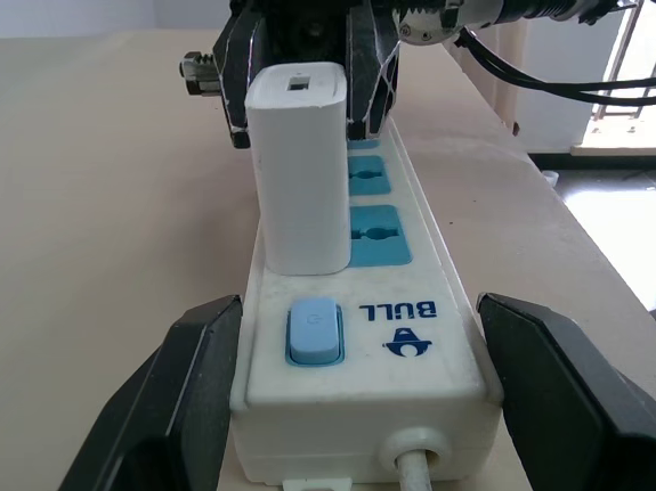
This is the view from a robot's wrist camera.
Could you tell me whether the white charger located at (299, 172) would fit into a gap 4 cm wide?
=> yes
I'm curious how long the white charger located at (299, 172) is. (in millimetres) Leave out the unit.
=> 55
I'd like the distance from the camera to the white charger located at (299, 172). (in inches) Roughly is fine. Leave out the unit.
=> 4
